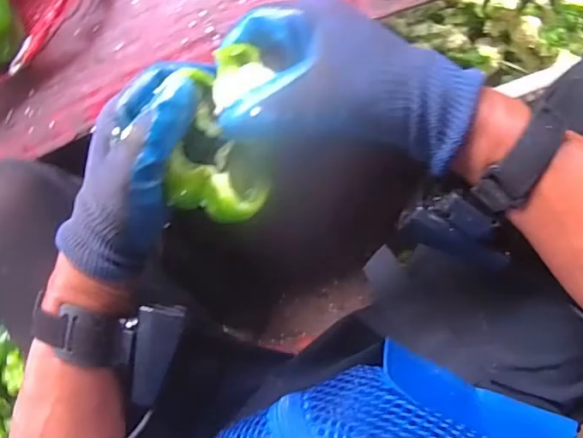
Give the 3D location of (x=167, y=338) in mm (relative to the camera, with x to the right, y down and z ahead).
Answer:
(-81, 78, 331)

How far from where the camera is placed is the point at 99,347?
31.5cm

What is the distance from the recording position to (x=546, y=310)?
32.0 centimetres

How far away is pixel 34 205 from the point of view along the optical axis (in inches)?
15.05

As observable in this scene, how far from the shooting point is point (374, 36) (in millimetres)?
274

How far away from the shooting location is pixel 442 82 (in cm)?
26.7

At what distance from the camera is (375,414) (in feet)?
0.891

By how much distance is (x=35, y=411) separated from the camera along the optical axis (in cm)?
29.9

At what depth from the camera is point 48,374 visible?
303 millimetres

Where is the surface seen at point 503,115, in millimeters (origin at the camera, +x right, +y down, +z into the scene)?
(113, -56, 264)

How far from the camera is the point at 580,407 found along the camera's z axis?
33.8cm
